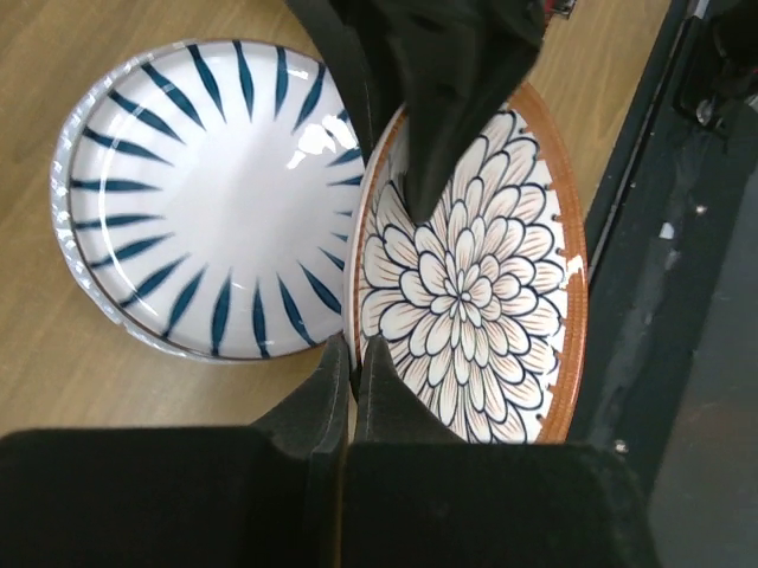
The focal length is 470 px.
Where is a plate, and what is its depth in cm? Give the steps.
Position in the image: (209, 165)
Endpoints: (184, 355), (223, 41)
Size in the image = √((223 − 184)² + (355 − 41)²) = 316 px
Physical size ≈ 19.7 cm
Distance from the camera = focal length × physical size / size in the image = 470 × 19.7 / 316 = 29.3 cm
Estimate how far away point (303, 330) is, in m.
0.291
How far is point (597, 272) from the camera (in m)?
0.412
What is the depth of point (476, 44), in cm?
10.8
